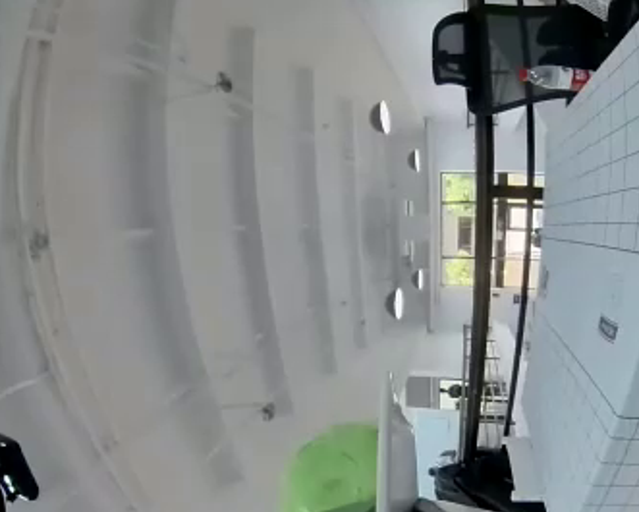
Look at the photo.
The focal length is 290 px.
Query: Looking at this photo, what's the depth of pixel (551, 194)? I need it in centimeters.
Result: 88.7cm
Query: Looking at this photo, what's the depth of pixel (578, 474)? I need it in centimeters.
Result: 35.6cm
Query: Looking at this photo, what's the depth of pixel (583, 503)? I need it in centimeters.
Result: 28.9cm
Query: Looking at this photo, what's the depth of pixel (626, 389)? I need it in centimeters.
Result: 28.1cm
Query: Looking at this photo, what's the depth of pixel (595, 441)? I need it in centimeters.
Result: 33.3cm
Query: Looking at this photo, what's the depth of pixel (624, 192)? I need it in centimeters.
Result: 38.3cm
